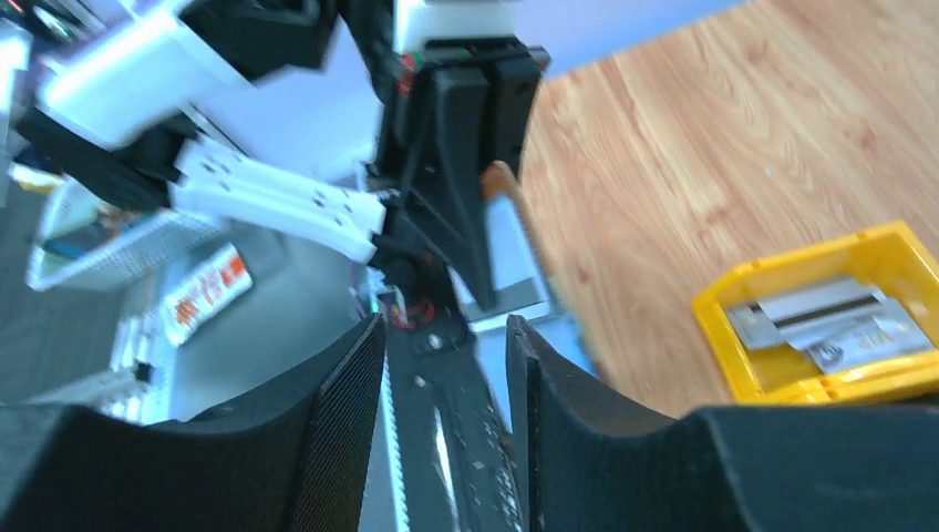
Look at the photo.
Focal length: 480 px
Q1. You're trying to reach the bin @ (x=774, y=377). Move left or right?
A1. right

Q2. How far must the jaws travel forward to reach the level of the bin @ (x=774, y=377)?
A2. 13 cm

